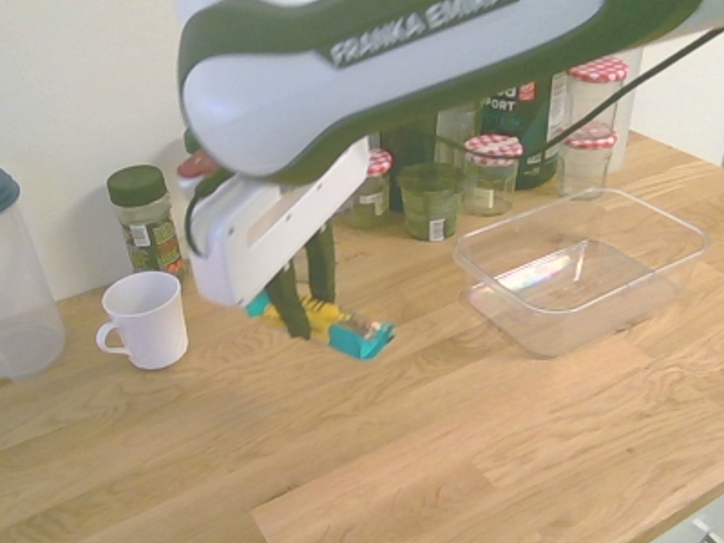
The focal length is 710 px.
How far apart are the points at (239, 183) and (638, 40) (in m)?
0.30
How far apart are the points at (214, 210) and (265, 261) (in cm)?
6.1
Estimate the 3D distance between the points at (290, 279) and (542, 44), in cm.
33.1
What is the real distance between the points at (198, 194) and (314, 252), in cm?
16.0
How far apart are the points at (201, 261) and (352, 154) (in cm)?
16.7
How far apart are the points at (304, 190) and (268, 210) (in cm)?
4.5
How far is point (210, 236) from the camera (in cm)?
48.1
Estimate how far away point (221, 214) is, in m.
0.48
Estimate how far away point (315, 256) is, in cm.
61.1
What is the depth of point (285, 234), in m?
0.54
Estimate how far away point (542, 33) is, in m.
0.27
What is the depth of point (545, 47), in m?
0.28
